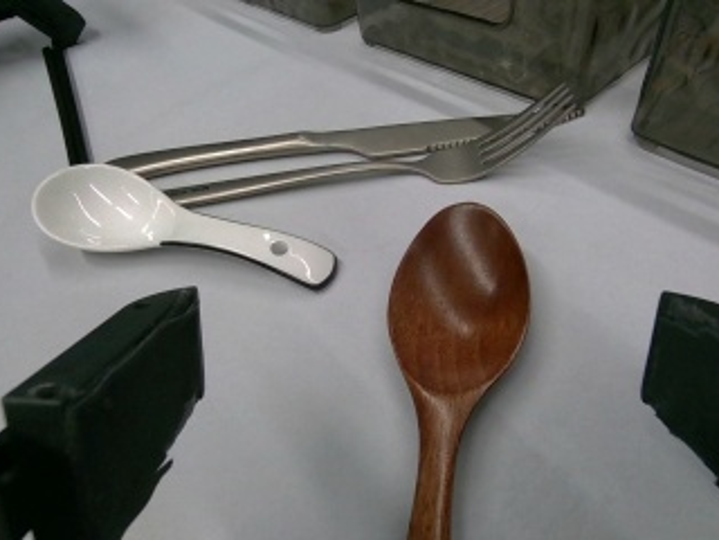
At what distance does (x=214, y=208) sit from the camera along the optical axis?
8.37 inches

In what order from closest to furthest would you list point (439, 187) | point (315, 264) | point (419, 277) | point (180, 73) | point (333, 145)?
point (419, 277) → point (315, 264) → point (439, 187) → point (333, 145) → point (180, 73)

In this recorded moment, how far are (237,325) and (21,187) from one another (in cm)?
17.2

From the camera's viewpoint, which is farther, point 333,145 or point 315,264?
point 333,145

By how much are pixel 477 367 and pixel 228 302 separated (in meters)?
0.092

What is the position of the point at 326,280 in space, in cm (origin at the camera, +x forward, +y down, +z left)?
(17.3, 0.4, 1.1)

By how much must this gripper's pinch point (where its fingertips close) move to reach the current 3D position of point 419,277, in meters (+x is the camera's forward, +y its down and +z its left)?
(0.039, -0.004, -0.007)

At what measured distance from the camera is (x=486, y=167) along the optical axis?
0.631 ft

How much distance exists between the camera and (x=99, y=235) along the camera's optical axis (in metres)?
0.198

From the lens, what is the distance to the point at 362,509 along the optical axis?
0.398 feet

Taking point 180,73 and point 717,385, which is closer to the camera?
point 717,385

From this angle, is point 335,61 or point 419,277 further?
point 335,61

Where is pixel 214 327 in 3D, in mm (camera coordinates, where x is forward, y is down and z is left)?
(170, 20, 50)

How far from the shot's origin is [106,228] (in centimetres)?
20.0

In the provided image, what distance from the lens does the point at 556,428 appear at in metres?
0.125

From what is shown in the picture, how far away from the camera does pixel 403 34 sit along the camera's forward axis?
0.264 metres

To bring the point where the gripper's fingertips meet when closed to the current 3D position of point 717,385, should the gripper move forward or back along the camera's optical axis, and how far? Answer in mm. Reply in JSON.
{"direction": "back", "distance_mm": 43}

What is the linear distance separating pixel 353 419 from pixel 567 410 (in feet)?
0.189

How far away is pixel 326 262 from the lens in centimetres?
17.4

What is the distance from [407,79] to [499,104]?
0.056 m

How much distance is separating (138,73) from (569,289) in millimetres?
308

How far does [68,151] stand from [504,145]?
23.1 cm

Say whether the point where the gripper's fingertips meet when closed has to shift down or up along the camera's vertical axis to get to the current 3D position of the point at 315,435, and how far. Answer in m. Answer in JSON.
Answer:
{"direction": "down", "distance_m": 0.040}

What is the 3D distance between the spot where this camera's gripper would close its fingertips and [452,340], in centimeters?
3.2

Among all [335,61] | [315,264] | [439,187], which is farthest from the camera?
[335,61]

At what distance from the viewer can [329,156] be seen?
0.223 m

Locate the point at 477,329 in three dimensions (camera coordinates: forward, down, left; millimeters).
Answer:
(139, 17, -34)
